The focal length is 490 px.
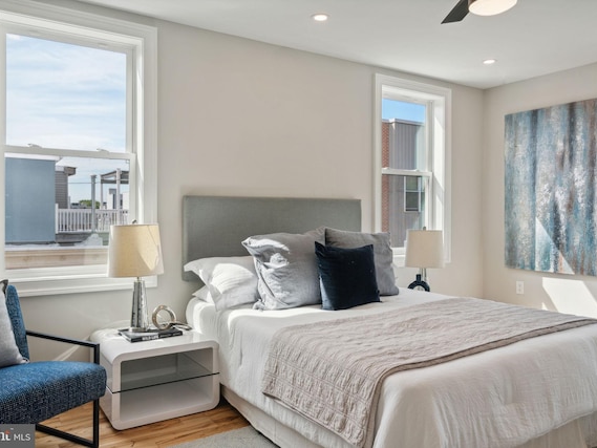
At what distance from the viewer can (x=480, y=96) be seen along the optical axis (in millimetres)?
5287

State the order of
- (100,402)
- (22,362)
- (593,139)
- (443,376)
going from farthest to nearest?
(593,139) → (100,402) → (22,362) → (443,376)

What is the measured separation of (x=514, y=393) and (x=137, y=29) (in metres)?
3.08

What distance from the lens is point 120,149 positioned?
342 cm

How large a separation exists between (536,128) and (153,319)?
12.9 feet

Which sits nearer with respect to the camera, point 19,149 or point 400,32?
point 19,149

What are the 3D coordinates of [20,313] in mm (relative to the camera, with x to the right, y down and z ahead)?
(-1492, 479, 2643)

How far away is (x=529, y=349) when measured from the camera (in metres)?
2.17

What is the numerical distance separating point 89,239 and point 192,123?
1073mm

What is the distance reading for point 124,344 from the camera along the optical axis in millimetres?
2806

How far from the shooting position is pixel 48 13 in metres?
3.01

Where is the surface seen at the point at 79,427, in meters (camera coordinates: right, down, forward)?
(-1.22, 1.13, 2.73)

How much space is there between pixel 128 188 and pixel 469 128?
3.56 m

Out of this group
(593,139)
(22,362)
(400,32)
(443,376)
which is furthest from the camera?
(593,139)

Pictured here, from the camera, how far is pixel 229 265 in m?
3.25

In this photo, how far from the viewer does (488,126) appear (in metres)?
5.26

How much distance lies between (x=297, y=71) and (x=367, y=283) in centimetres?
191

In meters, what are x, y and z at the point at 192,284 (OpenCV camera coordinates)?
(-0.76, 0.44, 3.55)

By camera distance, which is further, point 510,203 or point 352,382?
point 510,203

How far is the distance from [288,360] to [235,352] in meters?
0.57

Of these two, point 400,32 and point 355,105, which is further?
point 355,105

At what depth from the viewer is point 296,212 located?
3.94 meters

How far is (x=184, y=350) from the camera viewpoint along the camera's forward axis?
2.85 m
